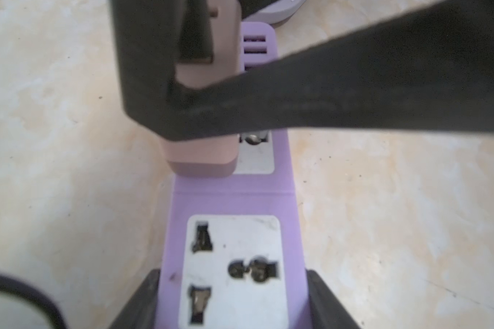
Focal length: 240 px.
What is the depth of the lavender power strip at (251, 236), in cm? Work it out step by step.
True size ≈ 4.5 cm
Edges: (166, 236), (300, 236)
Size in the image = 300 - 166 = 134 px
Depth = focal length * true size / size in the image = 240 * 4.5 / 134 = 8.1 cm
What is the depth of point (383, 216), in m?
0.12
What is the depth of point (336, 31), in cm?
18.6
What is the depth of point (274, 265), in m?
0.08
